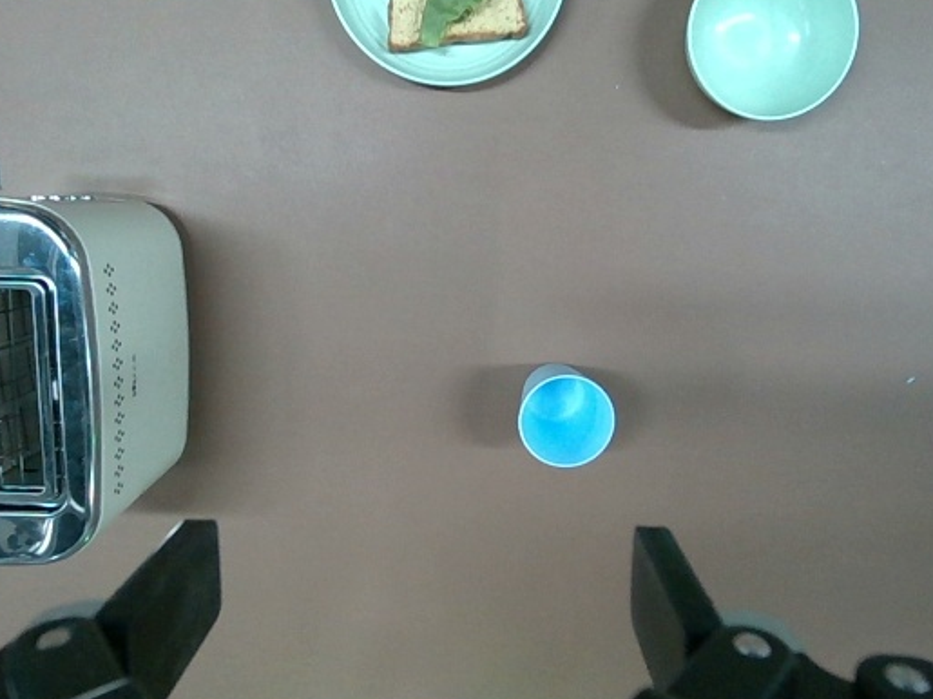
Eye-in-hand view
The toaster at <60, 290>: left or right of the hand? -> Left.
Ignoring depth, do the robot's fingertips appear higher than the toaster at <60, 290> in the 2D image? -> No.
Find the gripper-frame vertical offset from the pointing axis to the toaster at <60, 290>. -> 4.3 cm up.
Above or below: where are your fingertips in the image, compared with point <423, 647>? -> Above.
